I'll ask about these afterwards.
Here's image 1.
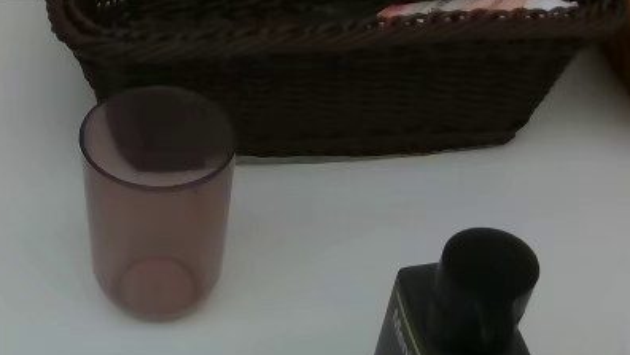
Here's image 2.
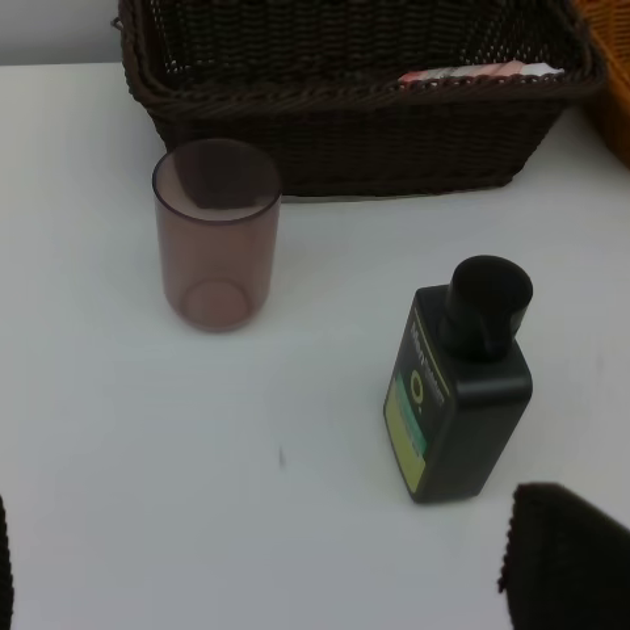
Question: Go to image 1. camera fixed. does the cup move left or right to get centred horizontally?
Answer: right

